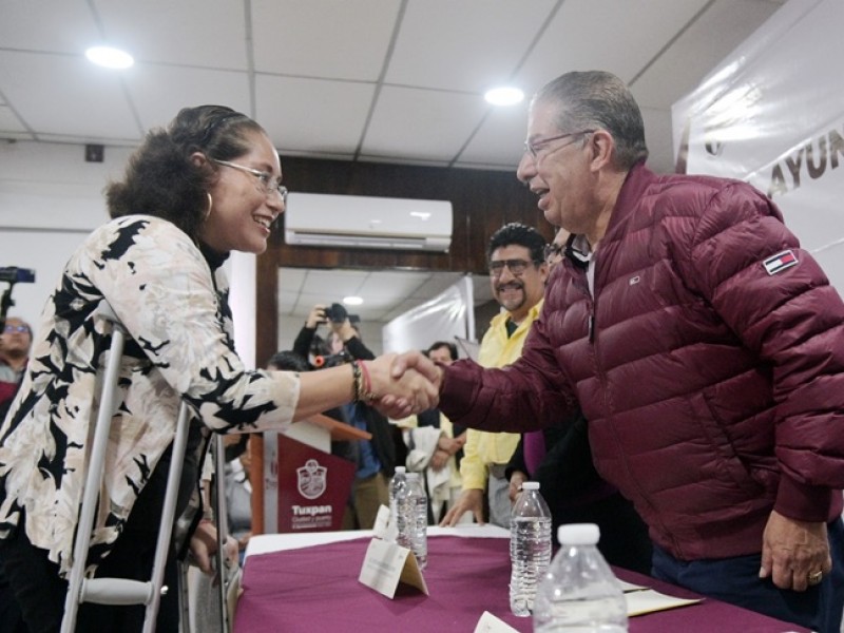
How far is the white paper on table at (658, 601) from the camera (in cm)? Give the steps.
Opposite edges: (627, 614), (701, 599)
Physical size ≈ 10.4 cm
Size in the image = √((701 - 627)² + (614 - 599)²) = 76 px
Focal length ≈ 690 px
Depth = focal length · physical size / size in the image = 690 · 10.4 / 76 = 94.4 cm
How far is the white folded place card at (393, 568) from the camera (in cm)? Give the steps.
Opposite edges: (358, 579), (425, 580)
Physical size ≈ 10.5 cm
Size in the image = √((425 - 358)² + (580 - 579)²) = 67 px
Depth = focal length · physical size / size in the image = 690 · 10.5 / 67 = 108.1 cm
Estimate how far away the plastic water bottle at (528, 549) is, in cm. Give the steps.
Opposite edges: (531, 480), (530, 616)
Physical size ≈ 22.6 cm
Size in the image = √((531 - 530)² + (616 - 480)²) = 136 px
Depth = focal length · physical size / size in the image = 690 · 22.6 / 136 = 114.7 cm
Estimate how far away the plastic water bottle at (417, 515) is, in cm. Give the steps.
Opposite edges: (418, 473), (418, 567)
Physical size ≈ 19.9 cm
Size in the image = 567 - 473 = 94 px
Depth = focal length · physical size / size in the image = 690 · 19.9 / 94 = 146.1 cm
